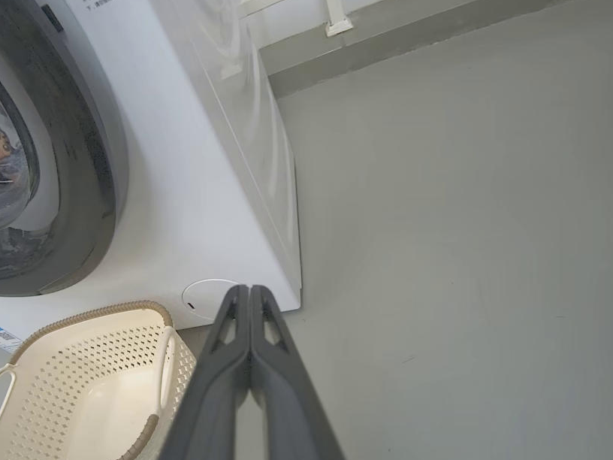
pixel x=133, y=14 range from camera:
24.3 centimeters
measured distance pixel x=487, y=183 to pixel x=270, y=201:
32.9 centimeters
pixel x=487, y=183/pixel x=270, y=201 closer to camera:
pixel x=270, y=201
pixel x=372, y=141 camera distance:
73.7 centimeters
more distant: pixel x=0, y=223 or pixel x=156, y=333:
pixel x=156, y=333
